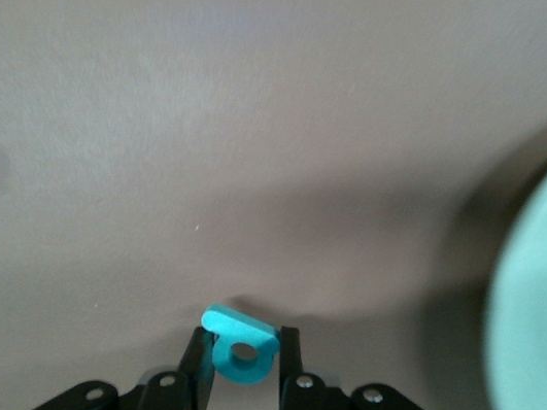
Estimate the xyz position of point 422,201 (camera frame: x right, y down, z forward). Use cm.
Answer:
(6.3, -0.1, 16.8)

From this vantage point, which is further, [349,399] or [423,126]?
[423,126]

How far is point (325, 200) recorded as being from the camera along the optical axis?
0.557 ft

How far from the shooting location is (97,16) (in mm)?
165

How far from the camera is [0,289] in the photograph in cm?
18.0

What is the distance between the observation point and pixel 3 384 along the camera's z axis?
18.6 cm

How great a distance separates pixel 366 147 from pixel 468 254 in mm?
63

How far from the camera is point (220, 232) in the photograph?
173 mm

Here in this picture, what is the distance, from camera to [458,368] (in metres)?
0.175

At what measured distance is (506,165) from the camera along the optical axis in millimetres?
164

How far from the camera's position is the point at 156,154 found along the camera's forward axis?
0.559 feet

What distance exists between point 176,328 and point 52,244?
0.067 meters

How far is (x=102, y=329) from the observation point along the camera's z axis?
0.593 feet

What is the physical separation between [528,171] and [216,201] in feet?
0.431

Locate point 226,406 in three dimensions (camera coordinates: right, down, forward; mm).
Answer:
(-22, 93, 183)

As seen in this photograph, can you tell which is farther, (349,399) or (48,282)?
(48,282)

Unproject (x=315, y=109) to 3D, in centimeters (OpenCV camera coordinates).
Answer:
(1.8, -4.0, 16.6)

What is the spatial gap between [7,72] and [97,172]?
5.6 centimetres

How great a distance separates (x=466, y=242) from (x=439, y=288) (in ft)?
0.075

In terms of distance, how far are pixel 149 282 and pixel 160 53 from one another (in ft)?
0.324
